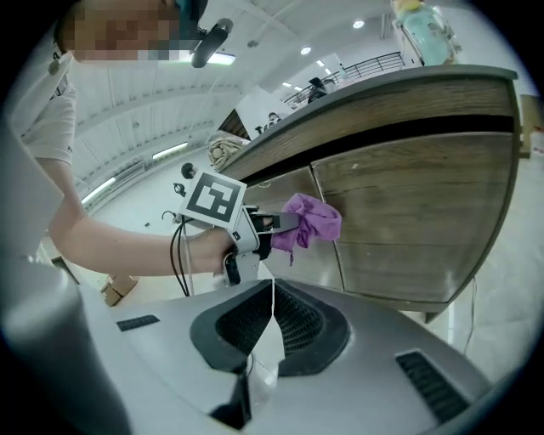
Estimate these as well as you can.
nearest to cam (the surface at column 217, row 166|the cloth seen at column 311, row 220): The cloth seen at column 311, row 220
the surface at column 161, row 149/the surface at column 220, row 258 closer to camera: The surface at column 220, row 258
the surface at column 171, row 207 depth estimate: 398.0 cm
straight-line distance the surface at column 171, row 207 to the cloth seen at column 311, row 220: 530.3 cm
measured distance the surface at column 161, row 149 to the surface at column 217, row 166: 440.0 cm
